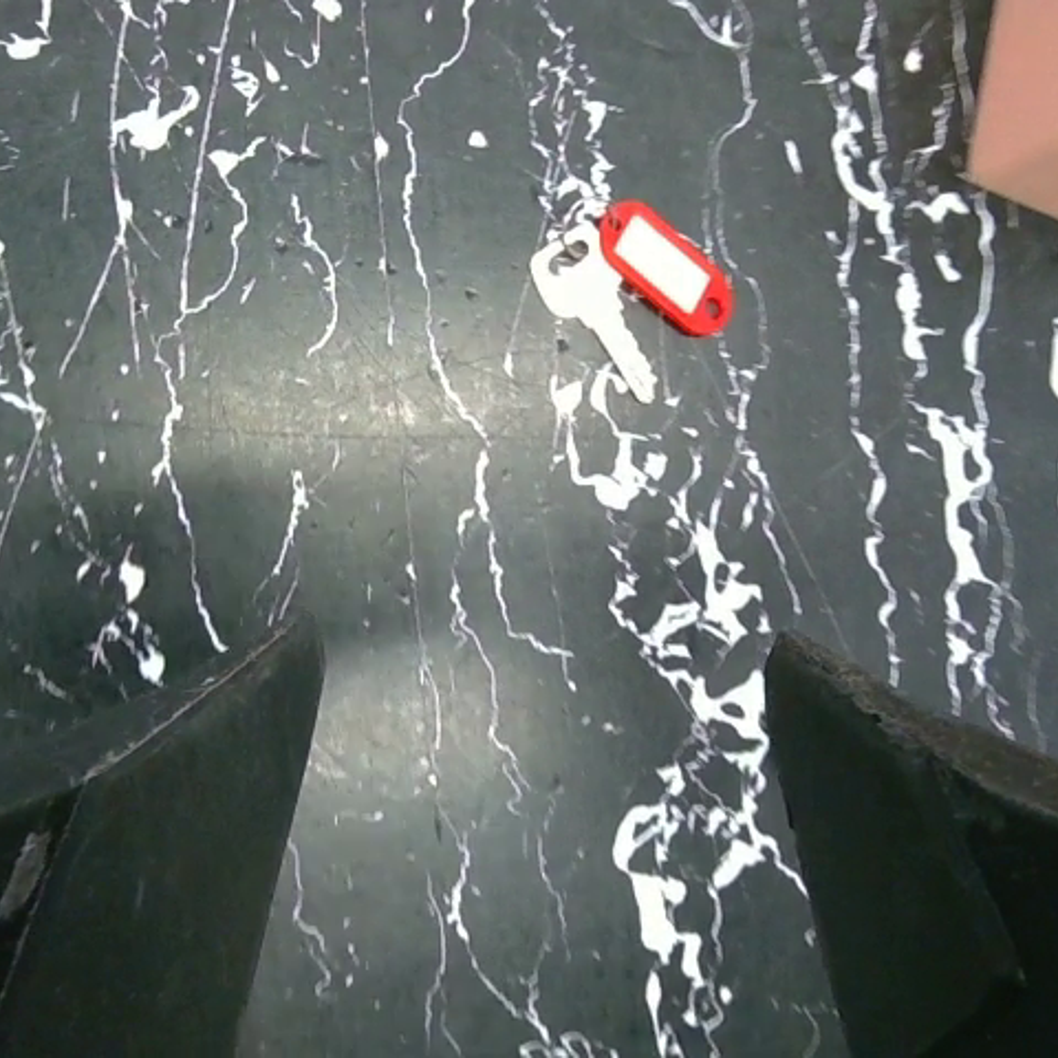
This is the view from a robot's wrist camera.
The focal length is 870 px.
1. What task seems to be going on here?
The gripper seems to be getting ready to pick up the key with the red tag.
2. What's the range from the camera to the thing seen at (664, 270) in inches?
9.9 inches.
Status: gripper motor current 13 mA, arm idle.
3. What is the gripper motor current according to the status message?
13 mA
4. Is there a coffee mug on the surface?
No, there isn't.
5. How long would the thing seen at (664, 270) be if I held it up to a ruler in inches?
1.9 inches.
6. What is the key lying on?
A dark surface with white marbled streaks.
